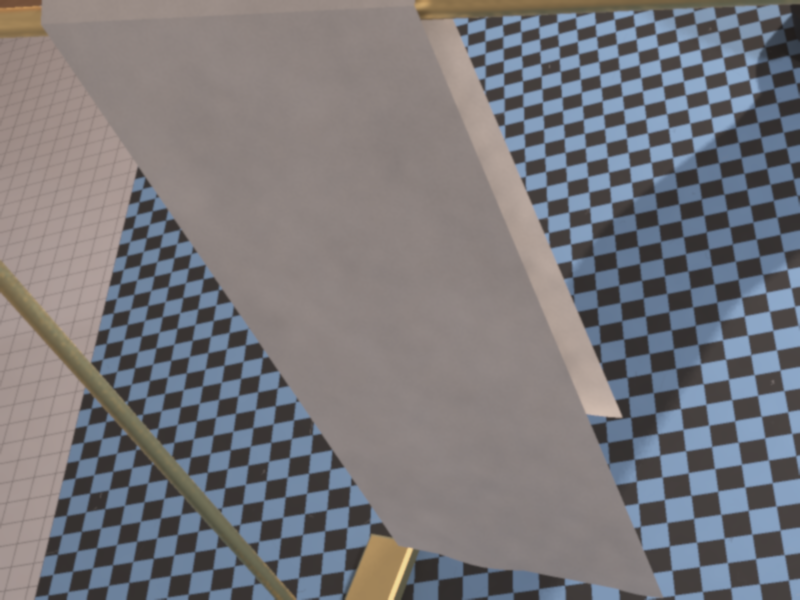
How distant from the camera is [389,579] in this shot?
30.02 inches

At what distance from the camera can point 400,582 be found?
2.499ft

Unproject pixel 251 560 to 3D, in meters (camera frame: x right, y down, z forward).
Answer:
(-0.072, 0.127, 0.650)

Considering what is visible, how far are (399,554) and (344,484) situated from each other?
78 mm

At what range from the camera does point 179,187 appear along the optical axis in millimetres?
394

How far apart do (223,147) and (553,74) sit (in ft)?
2.207

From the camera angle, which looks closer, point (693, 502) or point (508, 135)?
point (693, 502)

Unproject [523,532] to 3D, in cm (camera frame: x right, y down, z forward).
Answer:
(4.6, 8.6, 49.4)

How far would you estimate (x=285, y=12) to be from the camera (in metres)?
0.317

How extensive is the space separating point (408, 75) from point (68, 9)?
0.097 meters

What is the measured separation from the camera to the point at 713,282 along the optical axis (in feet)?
2.724

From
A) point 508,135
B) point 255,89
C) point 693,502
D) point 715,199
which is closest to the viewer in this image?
point 255,89

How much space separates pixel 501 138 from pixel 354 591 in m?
0.471

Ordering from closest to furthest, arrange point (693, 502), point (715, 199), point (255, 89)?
point (255, 89) → point (693, 502) → point (715, 199)

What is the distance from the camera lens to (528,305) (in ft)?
1.234

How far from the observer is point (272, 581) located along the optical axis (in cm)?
66.7

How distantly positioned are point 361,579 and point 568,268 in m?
0.251

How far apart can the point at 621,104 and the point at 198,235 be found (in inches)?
23.82

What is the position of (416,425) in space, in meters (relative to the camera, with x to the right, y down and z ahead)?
(0.006, 0.043, 0.456)

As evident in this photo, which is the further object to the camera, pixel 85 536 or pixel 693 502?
pixel 85 536

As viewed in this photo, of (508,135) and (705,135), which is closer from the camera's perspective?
(705,135)

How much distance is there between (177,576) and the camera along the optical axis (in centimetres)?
83.3

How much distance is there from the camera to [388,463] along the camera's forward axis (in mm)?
489
